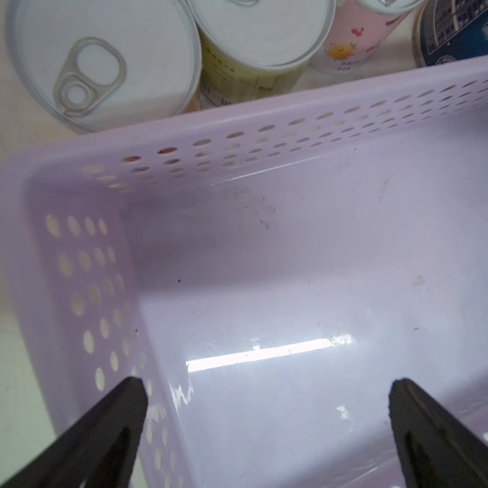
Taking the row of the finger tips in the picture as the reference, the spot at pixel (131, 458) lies below it.
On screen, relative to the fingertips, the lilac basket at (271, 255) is higher.
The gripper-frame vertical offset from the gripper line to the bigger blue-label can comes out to 12.4 cm up.
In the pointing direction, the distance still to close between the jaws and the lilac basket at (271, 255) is 10.5 cm.
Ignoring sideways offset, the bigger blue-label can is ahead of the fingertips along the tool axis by 16.2 cm.
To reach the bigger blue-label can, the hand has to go right.
